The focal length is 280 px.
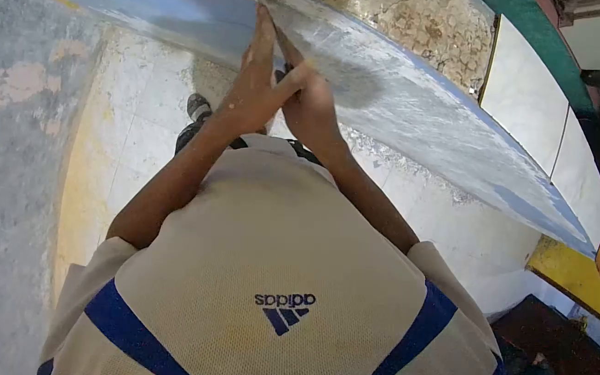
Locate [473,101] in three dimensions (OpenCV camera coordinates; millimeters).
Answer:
(265, -119, 352)

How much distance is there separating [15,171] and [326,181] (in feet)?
4.604

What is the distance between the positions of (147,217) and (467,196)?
7.050 feet

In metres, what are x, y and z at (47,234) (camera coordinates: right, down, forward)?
(-1.595, 0.360, 1.266)

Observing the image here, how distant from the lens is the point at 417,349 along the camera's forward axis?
17.0cm

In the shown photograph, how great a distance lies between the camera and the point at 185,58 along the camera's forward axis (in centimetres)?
132.3

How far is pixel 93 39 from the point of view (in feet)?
3.327

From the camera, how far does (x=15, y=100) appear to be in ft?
2.119

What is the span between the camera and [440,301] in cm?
22.6

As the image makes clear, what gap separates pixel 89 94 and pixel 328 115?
1.580 m

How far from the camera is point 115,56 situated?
3.964 ft

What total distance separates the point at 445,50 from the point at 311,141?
23.2cm

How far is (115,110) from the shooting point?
51.38 inches

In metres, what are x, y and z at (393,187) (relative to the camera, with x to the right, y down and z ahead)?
(0.611, 0.007, 1.774)

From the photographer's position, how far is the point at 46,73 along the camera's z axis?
785mm

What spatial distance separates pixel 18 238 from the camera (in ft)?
3.059
